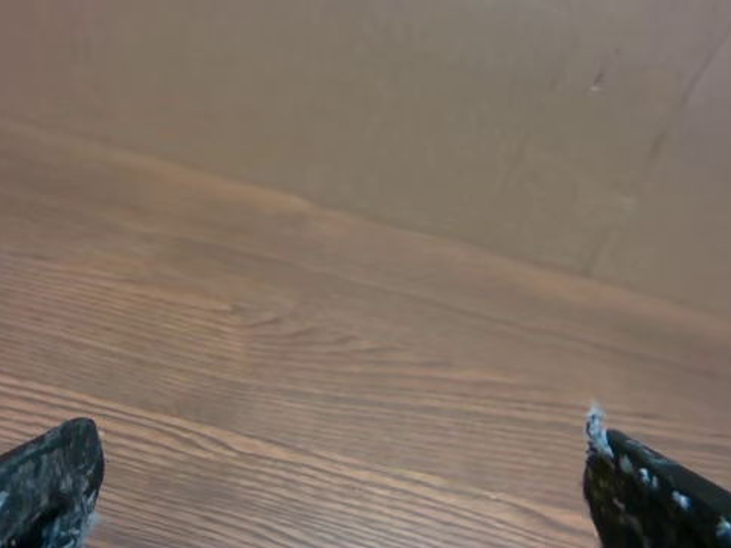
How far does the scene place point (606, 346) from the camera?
50.9cm

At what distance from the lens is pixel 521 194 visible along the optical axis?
23.94 inches

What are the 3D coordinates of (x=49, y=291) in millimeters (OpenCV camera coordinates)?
(-231, 13, 352)

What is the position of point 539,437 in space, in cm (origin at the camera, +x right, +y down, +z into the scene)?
(12.8, 12.0, 36.5)

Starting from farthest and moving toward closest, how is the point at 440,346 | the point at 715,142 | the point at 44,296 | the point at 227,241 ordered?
the point at 715,142 > the point at 227,241 > the point at 440,346 > the point at 44,296

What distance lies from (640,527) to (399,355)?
324 mm

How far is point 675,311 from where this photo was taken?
63.5 cm

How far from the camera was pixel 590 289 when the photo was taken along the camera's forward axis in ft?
2.028

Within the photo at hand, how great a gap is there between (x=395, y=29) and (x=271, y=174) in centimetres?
21.8

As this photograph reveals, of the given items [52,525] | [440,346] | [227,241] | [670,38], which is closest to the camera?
[52,525]

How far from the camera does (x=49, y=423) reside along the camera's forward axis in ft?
0.868

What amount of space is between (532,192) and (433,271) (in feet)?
0.567

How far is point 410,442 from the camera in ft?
1.070

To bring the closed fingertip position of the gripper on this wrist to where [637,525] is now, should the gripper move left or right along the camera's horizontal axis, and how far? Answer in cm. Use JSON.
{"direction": "right", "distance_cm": 4.8}

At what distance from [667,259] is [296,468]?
1.866 ft

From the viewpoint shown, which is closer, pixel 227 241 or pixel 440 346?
pixel 440 346

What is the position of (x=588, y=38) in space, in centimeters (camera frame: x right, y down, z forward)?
(23.6, -24.9, 52.7)

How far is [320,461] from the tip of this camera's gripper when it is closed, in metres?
0.215

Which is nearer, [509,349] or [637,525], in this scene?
[637,525]

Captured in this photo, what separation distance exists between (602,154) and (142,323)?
0.524m

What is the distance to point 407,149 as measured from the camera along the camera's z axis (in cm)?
58.9

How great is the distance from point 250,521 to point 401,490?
0.090 m

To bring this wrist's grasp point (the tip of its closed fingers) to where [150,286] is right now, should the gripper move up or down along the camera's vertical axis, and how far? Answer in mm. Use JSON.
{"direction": "up", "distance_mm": 23}

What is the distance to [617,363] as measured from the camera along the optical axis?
48.5cm

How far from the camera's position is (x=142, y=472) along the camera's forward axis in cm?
25.7

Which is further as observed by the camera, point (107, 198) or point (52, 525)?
point (107, 198)

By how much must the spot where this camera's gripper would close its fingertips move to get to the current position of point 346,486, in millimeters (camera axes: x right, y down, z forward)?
(-7, 89, 189)
